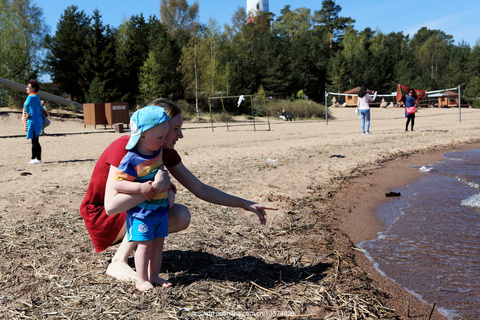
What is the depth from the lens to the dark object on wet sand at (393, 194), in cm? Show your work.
Opposite edges: (384, 194), (400, 193)
Actual size across the line of sight: about 25.7 cm
Size in the image = sqrt((400 - 384)^2 + (194 - 193)^2) = 16 px
Focal length: about 440 px
Distance = focal length * actual size / size in the image = 440 * 25.7 / 16 = 706.8 cm
